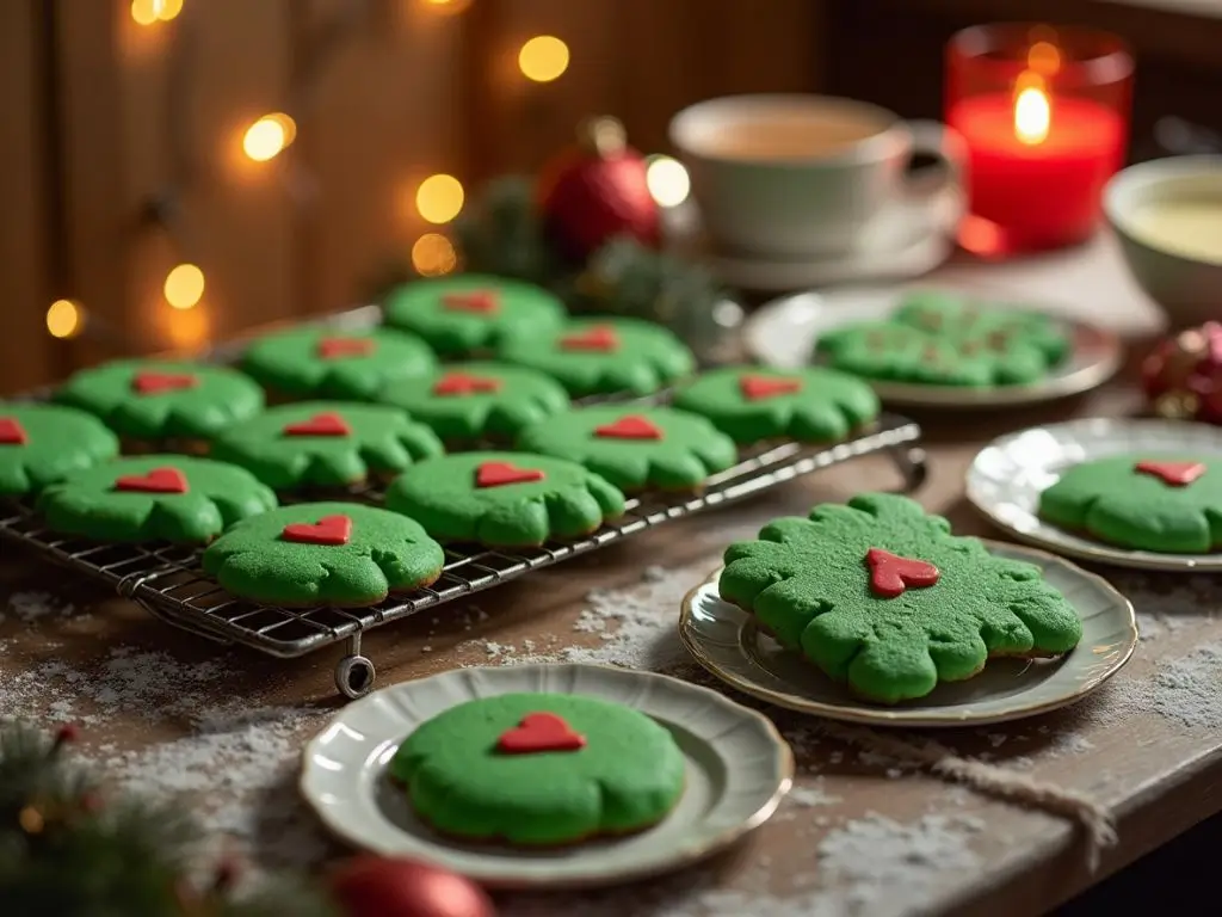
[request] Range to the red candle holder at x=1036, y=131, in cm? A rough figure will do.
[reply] 126 centimetres.
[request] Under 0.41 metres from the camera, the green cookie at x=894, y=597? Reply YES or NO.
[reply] NO.
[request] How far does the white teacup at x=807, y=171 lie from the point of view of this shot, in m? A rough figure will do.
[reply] 1.20 metres.
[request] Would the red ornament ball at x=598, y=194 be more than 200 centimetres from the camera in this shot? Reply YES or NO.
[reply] NO.
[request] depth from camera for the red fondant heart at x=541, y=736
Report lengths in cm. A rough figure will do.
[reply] 80 centimetres.
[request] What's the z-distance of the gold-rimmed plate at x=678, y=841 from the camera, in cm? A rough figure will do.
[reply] 78 centimetres.
